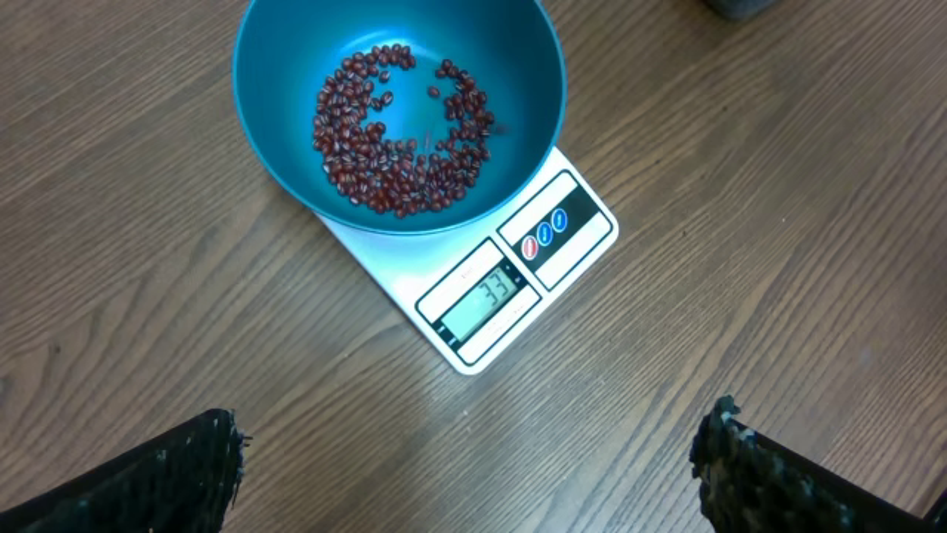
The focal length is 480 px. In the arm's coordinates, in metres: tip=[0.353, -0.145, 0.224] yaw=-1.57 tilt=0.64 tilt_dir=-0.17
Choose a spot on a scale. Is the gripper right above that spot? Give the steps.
Scale: pixel (517, 274)
Going straight down, the gripper lands at: (430, 377)
Error right in the image: about 0.056 m
Error up in the image: about 0.067 m
Image right, in the arm's axes = (cos(yaw), sin(yaw)) = (cos(-1.57), sin(-1.57)) = (0.001, -1.000)
Image up, in the arm's axes = (-sin(yaw), cos(yaw)) = (1.000, 0.001)
Move = error right * image right + error up * image up = 0.056 * (0.001, -1.000) + 0.067 * (1.000, 0.001) = (0.067, -0.056) m
Goal = tip + move = (0.353, -0.145) + (0.067, -0.056) = (0.420, -0.201) m
Distance to move = sqrt(0.067^2 + (-0.056)^2) = 0.087 m
Lined up (within 0.02 m)? 0.087 >= 0.02, so no
